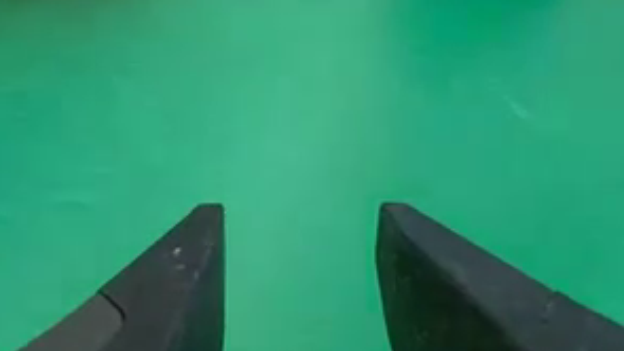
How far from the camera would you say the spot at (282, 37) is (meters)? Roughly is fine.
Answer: 0.36 m
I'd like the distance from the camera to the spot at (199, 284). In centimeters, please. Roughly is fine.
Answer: 8 cm
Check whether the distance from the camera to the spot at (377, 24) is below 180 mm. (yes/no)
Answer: no
